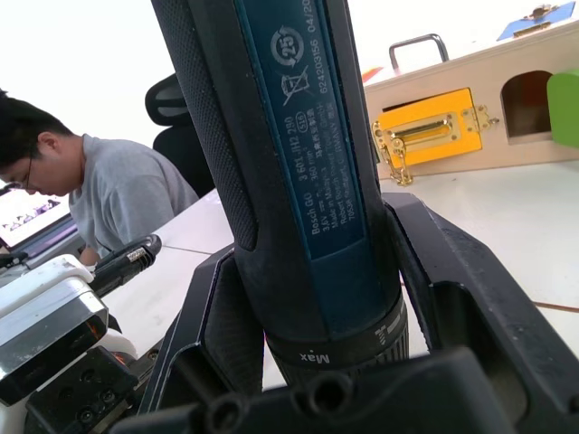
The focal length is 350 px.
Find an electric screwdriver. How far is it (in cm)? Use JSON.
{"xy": [268, 72], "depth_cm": 5.7}
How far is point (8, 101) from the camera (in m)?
0.823
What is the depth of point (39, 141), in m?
0.841
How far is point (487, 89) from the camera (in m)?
0.324
